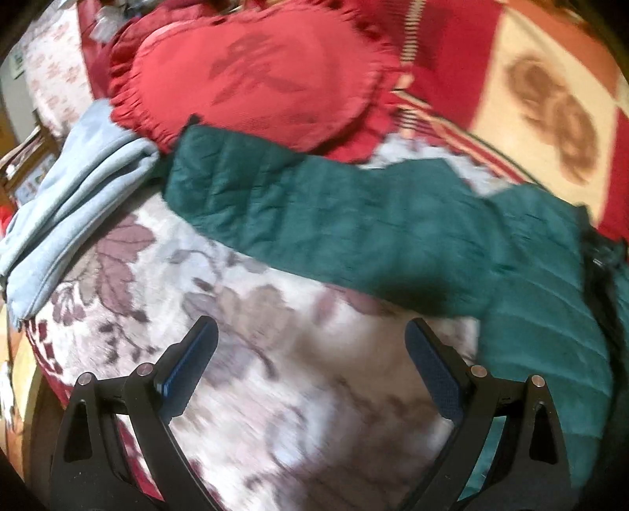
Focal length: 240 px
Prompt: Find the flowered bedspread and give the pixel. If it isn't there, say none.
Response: column 295, row 393

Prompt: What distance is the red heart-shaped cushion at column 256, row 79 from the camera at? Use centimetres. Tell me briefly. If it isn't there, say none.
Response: About 23.1 centimetres.

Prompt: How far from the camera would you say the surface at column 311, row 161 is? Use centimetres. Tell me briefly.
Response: I'd say 28.3 centimetres.

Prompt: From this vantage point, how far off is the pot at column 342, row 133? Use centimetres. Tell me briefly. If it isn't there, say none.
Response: none

